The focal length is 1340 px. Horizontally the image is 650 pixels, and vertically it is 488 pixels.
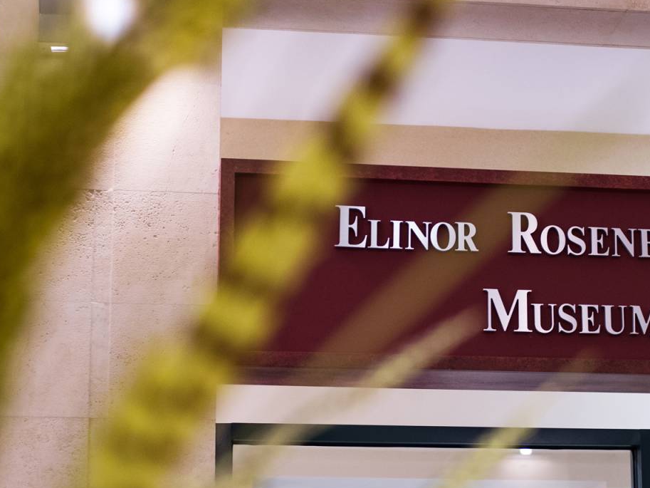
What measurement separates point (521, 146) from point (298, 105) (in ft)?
21.8

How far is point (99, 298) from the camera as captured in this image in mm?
4190

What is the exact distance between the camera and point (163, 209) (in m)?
4.29

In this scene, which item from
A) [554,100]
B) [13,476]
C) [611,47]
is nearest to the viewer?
[13,476]

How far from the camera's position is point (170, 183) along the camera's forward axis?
423 cm

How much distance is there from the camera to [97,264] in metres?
4.19

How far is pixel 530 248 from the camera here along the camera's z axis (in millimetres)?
4315

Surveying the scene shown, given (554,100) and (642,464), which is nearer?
(642,464)

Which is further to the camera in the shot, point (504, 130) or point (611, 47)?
point (504, 130)

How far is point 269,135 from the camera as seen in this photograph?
6740mm

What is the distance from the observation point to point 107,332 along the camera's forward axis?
4054 millimetres

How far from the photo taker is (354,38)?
15.8 feet

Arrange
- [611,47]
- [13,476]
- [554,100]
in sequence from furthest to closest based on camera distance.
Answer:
[554,100]
[611,47]
[13,476]

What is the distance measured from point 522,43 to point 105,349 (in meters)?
2.47

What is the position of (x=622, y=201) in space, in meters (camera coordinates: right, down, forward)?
(0.99, -0.14, 4.41)

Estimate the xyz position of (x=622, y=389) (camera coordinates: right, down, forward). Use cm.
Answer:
(101, 50, 451)

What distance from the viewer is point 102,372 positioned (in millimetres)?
4051

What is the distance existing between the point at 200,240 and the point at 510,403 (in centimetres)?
383

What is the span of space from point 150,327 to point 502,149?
12.9 feet

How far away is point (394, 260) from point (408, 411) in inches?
94.6

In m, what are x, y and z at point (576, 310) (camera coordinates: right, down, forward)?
(0.81, 0.21, 4.28)

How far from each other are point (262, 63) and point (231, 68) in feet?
2.78
